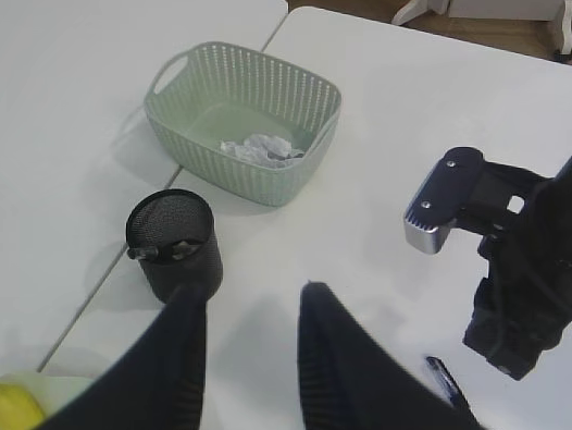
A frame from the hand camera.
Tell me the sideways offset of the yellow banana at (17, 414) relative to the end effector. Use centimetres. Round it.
Left: 19 cm.
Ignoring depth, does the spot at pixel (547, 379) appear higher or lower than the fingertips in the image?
Lower.
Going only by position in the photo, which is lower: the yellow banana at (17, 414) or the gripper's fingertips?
The yellow banana at (17, 414).
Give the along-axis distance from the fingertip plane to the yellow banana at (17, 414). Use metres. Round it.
Approximately 0.25 m.
